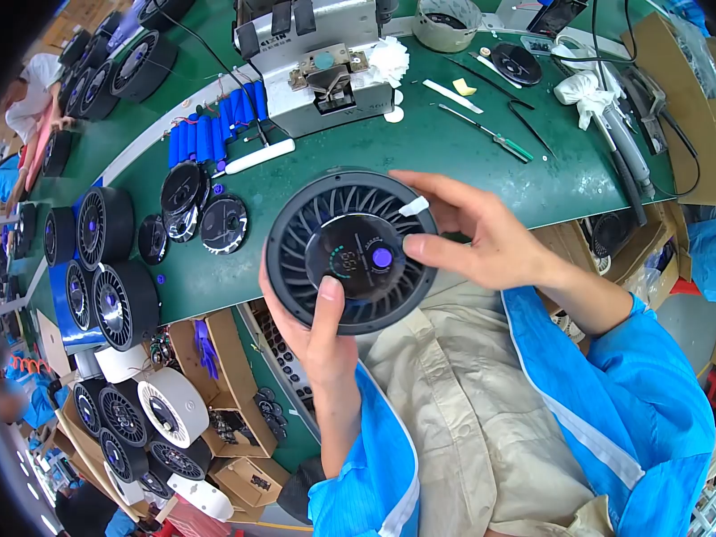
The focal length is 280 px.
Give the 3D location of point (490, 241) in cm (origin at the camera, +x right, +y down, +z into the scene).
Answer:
(10.7, -2.3, 20.4)

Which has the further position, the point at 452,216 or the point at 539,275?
the point at 452,216

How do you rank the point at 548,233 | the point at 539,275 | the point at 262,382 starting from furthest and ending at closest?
the point at 548,233 > the point at 262,382 > the point at 539,275

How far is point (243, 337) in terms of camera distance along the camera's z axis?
1.443ft

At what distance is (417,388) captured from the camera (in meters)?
0.310

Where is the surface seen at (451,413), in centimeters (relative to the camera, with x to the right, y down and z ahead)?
(9.6, 15.2, 24.6)

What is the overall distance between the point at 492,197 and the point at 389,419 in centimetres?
25.5

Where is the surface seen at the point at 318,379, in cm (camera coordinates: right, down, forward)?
(-3.8, 10.3, 23.9)

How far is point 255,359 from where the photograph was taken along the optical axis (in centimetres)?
44.4

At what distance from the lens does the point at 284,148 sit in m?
0.300

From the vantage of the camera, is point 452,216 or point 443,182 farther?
point 452,216

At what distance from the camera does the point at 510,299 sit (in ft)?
1.268

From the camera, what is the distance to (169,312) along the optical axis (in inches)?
14.27

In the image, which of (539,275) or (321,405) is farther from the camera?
(321,405)

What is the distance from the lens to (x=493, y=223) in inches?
7.65

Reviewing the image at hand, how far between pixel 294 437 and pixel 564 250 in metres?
0.768

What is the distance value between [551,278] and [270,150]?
336 mm

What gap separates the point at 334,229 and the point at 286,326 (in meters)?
0.105

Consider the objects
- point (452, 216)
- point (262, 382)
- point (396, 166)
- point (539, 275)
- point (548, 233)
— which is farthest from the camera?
point (548, 233)

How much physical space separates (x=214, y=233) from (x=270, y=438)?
39.0cm

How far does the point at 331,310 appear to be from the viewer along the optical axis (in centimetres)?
21.2

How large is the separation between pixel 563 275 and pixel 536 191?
0.418 ft

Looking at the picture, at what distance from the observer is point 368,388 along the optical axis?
348 mm
